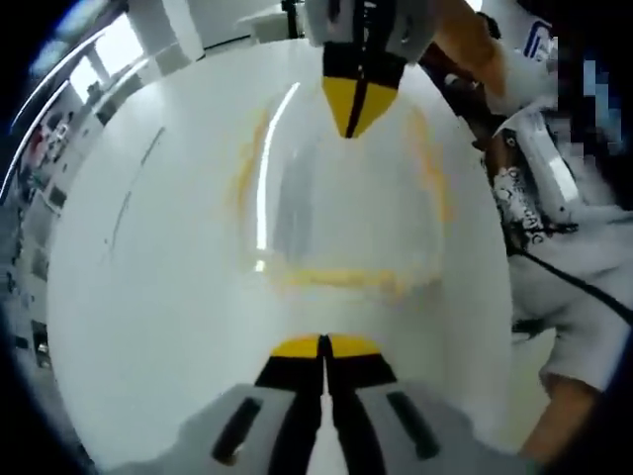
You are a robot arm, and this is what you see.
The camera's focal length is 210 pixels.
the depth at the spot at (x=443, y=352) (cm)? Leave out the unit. 15.3
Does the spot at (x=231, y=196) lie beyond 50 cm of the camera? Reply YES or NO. NO
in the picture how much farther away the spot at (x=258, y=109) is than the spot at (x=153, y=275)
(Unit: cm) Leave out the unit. 9.1
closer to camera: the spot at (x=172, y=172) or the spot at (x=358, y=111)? spot at (x=358, y=111)
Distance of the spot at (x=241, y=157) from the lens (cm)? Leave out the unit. 23.9
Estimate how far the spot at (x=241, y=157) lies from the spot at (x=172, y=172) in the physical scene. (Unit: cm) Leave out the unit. 12.0
